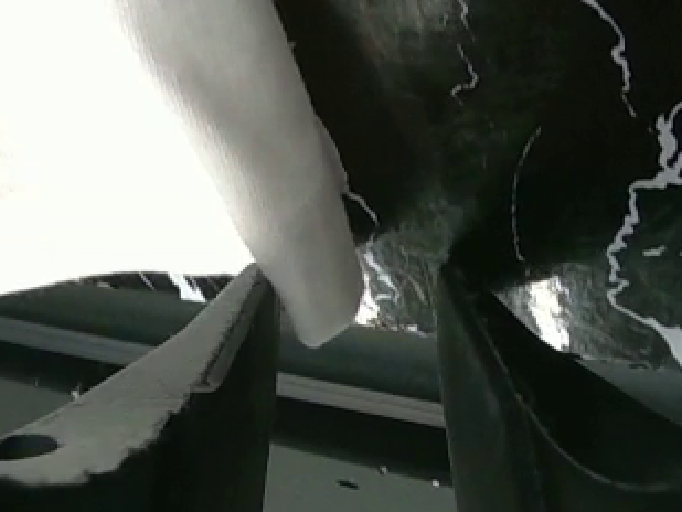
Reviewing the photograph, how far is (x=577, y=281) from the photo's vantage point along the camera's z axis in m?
0.139

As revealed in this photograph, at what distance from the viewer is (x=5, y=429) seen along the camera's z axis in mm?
281

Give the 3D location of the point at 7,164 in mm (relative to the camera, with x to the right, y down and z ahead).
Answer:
(-64, -18, 168)

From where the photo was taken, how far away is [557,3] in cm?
11.0

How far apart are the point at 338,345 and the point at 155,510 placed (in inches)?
4.68

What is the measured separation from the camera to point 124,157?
15.2 cm

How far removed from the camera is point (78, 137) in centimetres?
15.4

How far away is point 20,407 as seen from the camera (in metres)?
0.265

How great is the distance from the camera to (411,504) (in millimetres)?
200

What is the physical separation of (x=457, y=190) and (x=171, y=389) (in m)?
0.062

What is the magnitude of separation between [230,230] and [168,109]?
35mm

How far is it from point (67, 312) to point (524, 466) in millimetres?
174

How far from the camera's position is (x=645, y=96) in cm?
11.3

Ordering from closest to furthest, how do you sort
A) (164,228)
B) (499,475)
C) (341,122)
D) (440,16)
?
(499,475) → (440,16) → (341,122) → (164,228)

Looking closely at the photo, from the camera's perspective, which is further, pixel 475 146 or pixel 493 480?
pixel 475 146

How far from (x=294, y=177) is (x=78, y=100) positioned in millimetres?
43

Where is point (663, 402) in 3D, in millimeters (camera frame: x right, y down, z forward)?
(55, 25, 148)

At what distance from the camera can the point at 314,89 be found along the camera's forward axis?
0.452ft

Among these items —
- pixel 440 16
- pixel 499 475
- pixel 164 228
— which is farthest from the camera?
pixel 164 228

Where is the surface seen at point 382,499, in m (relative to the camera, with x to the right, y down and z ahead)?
(0.010, 0.056, 0.205)

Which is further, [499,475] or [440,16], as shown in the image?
[440,16]

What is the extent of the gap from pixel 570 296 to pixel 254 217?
5.3cm
